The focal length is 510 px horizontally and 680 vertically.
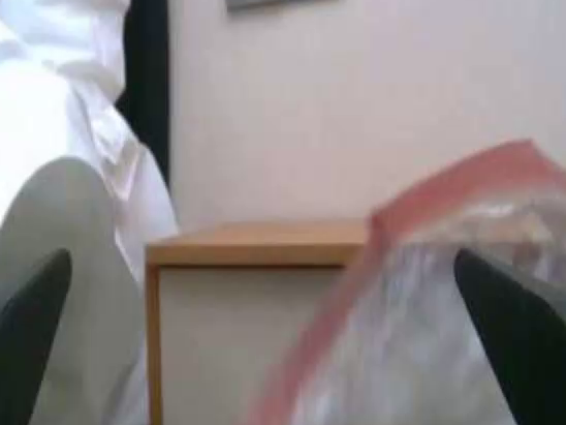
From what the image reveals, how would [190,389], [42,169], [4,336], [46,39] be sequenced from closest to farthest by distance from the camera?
[4,336], [42,169], [190,389], [46,39]

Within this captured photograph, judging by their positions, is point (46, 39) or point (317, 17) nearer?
point (46, 39)

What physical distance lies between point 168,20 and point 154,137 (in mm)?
141

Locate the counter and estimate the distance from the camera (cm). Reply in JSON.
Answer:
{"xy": [257, 245], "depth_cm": 41.5}

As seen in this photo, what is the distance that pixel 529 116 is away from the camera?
711mm

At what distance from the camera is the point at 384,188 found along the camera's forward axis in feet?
2.433

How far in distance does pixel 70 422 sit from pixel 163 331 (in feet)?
0.435

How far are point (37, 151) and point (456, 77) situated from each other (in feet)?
2.162

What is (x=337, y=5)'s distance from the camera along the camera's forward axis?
0.746 meters

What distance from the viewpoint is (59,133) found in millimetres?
160

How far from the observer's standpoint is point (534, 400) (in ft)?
0.335

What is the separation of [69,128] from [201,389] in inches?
11.96

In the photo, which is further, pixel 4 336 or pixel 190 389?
pixel 190 389

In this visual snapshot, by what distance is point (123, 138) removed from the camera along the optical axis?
0.565m

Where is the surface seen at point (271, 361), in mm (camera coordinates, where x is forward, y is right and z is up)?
(427, -11, -95)

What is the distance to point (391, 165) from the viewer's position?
73.9 centimetres

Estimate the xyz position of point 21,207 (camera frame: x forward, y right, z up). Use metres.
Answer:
(0.147, -0.080, 0.001)

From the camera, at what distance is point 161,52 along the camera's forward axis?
2.496ft

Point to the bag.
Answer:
(432, 400)
